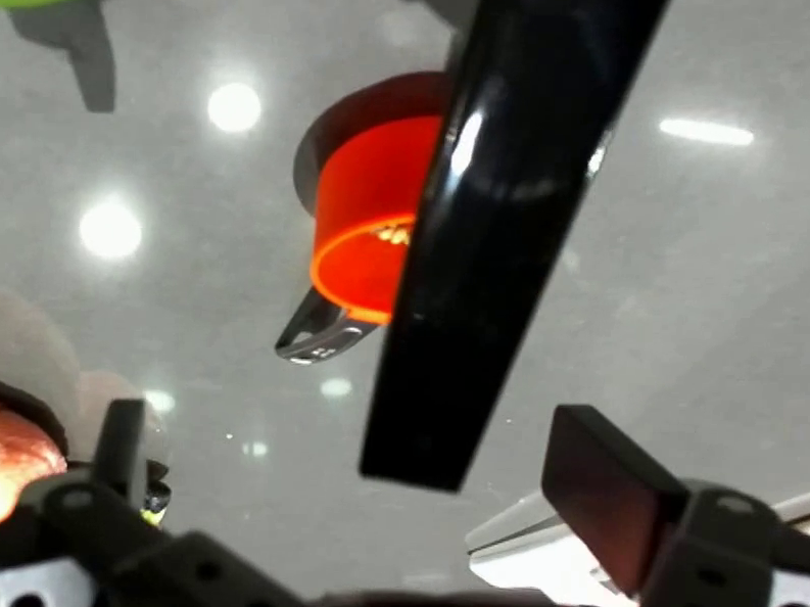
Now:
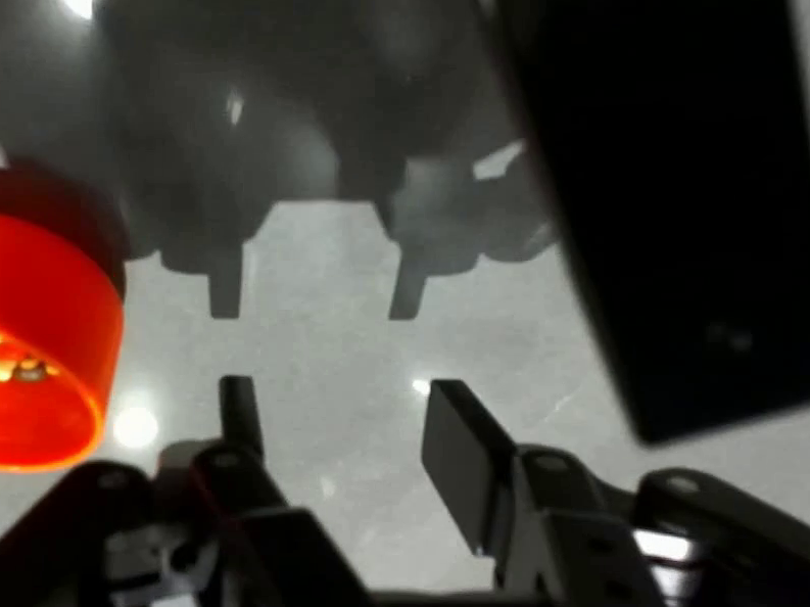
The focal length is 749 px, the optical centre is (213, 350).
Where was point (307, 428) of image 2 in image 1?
[689, 229]
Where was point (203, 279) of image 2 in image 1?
hidden
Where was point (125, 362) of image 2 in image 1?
hidden
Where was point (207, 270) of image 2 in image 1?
hidden
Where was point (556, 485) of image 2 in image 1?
on the gripper
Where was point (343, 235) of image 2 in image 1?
[743, 44]
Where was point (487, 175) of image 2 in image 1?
out of view
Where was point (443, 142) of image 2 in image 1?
out of view
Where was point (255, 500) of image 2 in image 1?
on the gripper
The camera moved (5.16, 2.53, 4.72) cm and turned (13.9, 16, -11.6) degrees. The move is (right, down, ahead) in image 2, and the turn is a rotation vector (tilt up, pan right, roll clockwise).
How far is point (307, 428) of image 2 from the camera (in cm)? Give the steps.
In image 1: (689, 229)
Lens distortion: small
Corrected for the turn = (689, 229) rotated by (-13.9, -16, 11.6) degrees = (431, 482)
Disparity in x = 431 − 307 = 124 px
Pixels from centre = 431 − 213 = 218 px
Depth = (focal length × move right − pixels from centre × move ahead) / disparity = (749 × 5.16 − 218 × 4.72) / 124 = (3864.84 − 1028.96) / 124 = 2835.88 / 124 = 22.9 cm
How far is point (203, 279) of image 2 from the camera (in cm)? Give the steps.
In image 1: hidden, so can't triangulate
Depth by eye ≈ 19.5 cm
